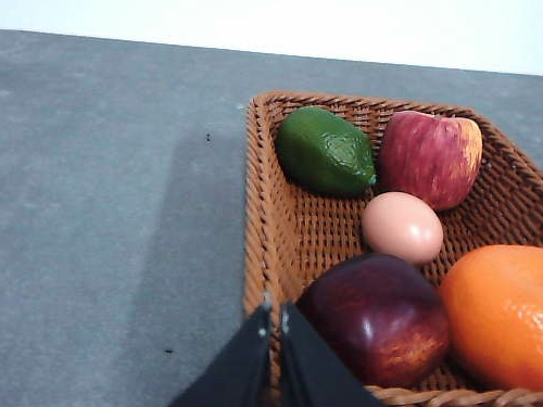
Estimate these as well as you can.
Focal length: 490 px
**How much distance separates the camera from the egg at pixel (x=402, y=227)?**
approximately 28.8 centimetres

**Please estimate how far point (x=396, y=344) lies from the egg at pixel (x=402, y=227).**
approximately 10.6 centimetres

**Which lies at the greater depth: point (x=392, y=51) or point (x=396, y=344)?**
point (x=392, y=51)

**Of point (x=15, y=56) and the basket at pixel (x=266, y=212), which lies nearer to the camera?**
the basket at pixel (x=266, y=212)

